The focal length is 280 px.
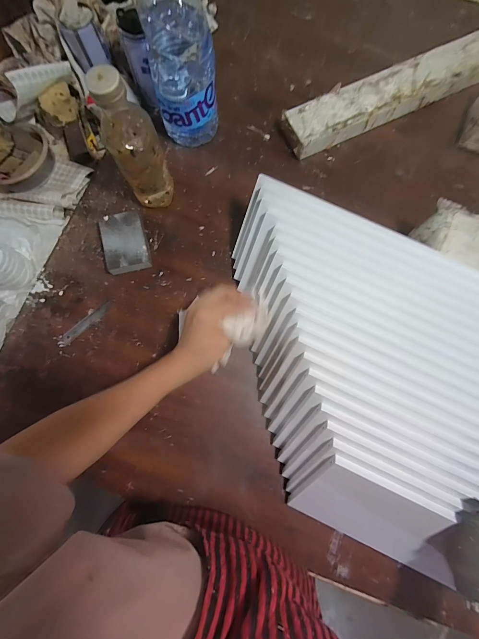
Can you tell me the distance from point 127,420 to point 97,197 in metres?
0.42

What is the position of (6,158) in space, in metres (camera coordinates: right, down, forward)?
(-0.430, -0.297, 0.515)

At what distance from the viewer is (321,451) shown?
35.8 cm

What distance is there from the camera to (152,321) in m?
0.48

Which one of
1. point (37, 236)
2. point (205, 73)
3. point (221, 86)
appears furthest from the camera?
point (221, 86)

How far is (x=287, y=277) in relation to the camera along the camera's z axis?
0.38 meters

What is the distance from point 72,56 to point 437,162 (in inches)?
29.04

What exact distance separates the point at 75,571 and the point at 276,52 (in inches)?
34.25

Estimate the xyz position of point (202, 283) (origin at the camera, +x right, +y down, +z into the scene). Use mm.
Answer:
(-66, -64, 494)

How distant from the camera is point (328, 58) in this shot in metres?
0.60

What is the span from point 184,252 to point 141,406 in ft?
0.92

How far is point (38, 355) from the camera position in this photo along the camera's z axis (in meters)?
0.47

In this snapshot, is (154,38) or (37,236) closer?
(154,38)

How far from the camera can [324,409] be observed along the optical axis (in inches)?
13.75

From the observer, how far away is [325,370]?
362mm

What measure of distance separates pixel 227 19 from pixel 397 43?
1.233 ft

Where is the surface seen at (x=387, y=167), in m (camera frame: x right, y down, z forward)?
(0.290, -0.297, 0.545)

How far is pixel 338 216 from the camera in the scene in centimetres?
38.7

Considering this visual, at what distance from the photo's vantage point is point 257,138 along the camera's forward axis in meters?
0.55

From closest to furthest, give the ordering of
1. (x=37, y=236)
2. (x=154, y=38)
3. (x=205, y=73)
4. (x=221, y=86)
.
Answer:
(x=154, y=38) → (x=205, y=73) → (x=37, y=236) → (x=221, y=86)

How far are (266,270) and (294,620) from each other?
14.26 inches

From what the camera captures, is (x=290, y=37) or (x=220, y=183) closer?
(x=220, y=183)

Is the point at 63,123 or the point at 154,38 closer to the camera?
the point at 154,38
